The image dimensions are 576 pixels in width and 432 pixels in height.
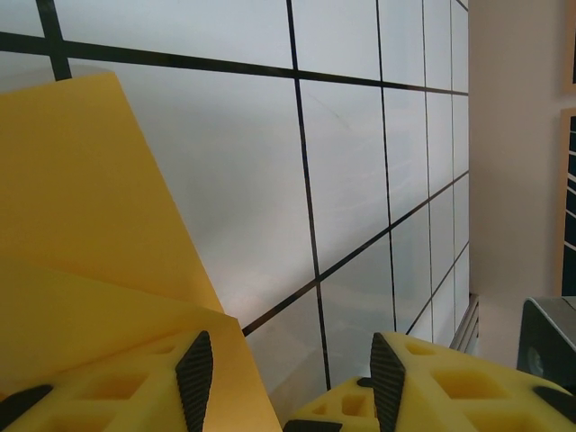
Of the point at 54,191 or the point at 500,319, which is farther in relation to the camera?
the point at 500,319

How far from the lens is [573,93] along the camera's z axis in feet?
1.49

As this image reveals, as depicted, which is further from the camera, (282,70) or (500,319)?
(500,319)

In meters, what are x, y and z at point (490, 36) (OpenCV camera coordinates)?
(0.280, -0.249, 0.482)

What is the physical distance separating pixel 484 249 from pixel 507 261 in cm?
3.5

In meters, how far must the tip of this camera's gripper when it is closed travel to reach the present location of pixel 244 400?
0.05

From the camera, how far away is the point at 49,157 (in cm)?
7.9

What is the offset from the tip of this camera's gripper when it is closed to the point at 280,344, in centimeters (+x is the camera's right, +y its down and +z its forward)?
(-0.4, 2.3, 6.6)

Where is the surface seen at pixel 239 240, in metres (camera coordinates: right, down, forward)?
(-0.018, 0.009, 0.137)

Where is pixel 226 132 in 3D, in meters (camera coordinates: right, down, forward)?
(-0.022, -0.031, 0.129)

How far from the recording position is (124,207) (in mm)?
94

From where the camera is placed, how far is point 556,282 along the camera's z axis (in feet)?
1.69

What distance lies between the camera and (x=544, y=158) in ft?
1.60

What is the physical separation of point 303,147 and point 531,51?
47.2 cm

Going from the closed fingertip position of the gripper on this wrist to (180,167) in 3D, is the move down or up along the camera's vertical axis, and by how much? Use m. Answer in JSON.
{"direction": "up", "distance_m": 0.050}

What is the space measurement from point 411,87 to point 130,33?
9.52 inches

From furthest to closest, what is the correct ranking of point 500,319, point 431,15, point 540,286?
point 500,319 > point 540,286 > point 431,15

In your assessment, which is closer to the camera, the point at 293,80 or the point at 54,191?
the point at 54,191

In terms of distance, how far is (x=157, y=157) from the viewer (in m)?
0.11

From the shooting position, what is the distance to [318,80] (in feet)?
0.57

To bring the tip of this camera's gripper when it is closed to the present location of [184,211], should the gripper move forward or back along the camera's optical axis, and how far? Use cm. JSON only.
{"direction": "forward", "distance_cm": 2.2}

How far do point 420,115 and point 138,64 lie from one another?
0.26 m

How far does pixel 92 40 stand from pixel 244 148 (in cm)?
6.0

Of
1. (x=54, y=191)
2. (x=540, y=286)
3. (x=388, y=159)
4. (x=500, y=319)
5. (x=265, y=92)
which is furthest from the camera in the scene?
(x=500, y=319)

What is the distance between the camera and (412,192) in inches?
11.72

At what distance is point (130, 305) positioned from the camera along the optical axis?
8.6 centimetres

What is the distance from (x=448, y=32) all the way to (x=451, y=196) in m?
0.18
